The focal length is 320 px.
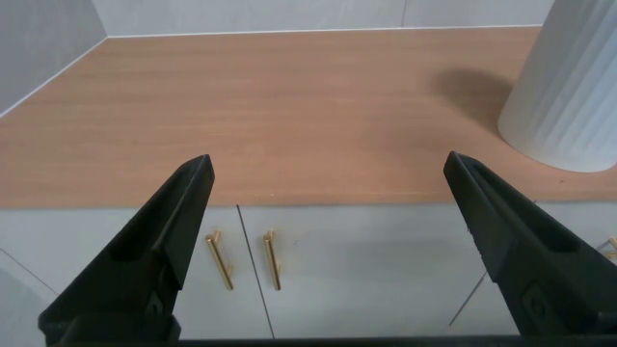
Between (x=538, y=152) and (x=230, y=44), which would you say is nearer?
(x=538, y=152)

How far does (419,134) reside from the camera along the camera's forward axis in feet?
1.602

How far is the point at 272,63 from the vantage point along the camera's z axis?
2.282ft

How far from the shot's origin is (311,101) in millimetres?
568

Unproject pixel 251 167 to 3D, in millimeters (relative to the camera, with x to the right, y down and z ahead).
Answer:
(-76, -15, 437)

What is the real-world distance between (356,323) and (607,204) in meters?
0.550

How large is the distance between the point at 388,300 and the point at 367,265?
0.558 feet

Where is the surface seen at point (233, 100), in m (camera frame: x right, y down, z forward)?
(-0.131, -0.141, 0.577)

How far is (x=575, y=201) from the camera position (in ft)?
1.393

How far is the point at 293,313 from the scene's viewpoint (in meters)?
0.715

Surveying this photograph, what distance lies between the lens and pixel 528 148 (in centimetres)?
43.9

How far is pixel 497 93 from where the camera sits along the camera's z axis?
58.2 cm

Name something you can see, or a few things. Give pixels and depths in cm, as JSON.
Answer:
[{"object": "white holder", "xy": [569, 87], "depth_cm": 37.2}]

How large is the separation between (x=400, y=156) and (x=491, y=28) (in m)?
0.662

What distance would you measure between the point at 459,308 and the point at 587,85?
525 mm

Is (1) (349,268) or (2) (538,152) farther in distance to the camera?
(1) (349,268)

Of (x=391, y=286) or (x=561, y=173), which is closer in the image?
(x=561, y=173)

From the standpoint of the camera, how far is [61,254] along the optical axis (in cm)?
50.4
